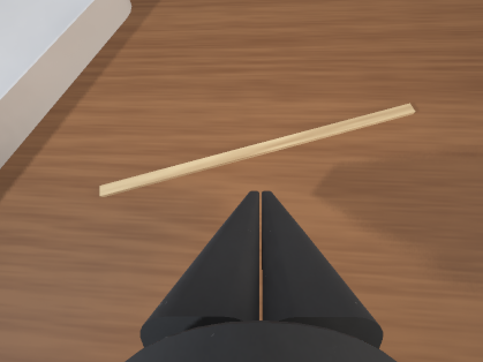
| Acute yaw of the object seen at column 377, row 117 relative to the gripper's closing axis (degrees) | 15 |
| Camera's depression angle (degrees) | 72 |
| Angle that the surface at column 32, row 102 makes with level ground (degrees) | 90 |
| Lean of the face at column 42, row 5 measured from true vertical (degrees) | 90 |
